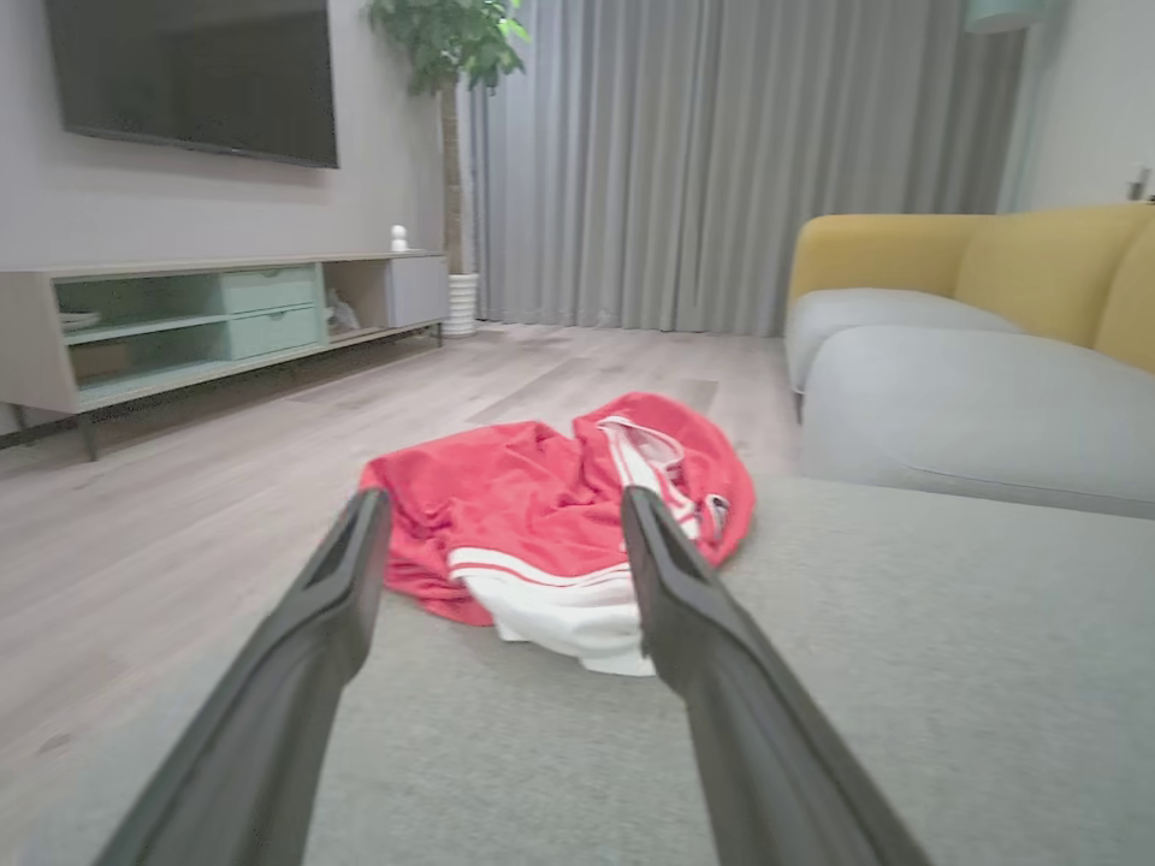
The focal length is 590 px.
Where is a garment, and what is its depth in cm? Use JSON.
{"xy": [509, 563], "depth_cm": 29.9}
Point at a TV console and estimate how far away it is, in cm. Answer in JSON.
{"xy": [205, 320], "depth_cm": 188.2}
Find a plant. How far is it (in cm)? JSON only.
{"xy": [450, 34], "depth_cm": 281.4}
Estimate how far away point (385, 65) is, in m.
2.922
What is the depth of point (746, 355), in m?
2.944
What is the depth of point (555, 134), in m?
3.611
